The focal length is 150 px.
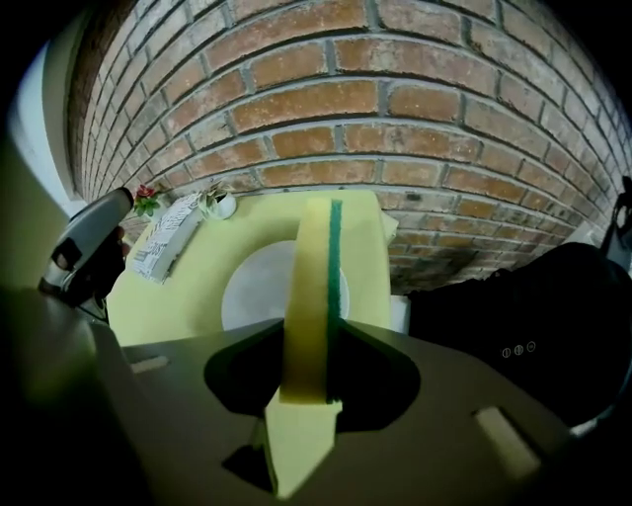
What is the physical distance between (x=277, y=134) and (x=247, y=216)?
163mm

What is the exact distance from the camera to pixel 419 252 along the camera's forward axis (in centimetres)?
39.0

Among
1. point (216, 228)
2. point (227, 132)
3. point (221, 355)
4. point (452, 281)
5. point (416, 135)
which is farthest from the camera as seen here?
point (452, 281)

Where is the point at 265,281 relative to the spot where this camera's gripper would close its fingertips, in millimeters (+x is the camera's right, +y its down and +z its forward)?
(-60, -11, 80)

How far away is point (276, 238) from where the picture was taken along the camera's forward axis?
23.5cm

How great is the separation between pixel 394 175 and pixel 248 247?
0.282m

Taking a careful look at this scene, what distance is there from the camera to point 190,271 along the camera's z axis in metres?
0.227

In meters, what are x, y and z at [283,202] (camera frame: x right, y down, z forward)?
(-0.065, -0.094, 0.289)

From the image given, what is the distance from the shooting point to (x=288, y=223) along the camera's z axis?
249 millimetres

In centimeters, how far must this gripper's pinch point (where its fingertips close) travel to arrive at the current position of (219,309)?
14.9

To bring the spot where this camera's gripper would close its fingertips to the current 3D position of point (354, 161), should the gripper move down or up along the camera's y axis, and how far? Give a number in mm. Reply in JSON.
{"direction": "up", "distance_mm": 201}

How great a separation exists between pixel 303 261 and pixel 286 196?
0.769ft

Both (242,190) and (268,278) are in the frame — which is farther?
(242,190)

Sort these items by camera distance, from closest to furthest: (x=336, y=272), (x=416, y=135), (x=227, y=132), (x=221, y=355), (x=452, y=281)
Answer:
(x=221, y=355), (x=336, y=272), (x=416, y=135), (x=227, y=132), (x=452, y=281)

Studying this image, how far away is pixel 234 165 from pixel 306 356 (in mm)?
346

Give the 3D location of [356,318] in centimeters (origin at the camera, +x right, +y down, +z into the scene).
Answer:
(4.3, 7.4, 14.6)

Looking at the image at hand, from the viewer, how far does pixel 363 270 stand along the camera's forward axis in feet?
0.582

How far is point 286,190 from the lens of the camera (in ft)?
0.995

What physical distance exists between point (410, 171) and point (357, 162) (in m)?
0.094

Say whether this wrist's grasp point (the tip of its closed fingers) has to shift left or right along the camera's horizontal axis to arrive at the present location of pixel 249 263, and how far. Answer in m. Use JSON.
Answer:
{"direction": "left", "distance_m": 0.085}

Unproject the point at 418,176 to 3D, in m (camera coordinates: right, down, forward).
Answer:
(0.181, -0.129, 0.221)

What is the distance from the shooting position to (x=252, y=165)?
0.263 meters

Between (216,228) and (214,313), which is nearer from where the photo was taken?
(214,313)

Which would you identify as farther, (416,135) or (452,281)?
(452,281)

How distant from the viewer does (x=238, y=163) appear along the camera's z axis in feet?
0.859

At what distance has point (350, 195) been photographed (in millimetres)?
266

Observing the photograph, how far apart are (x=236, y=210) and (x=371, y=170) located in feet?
0.943
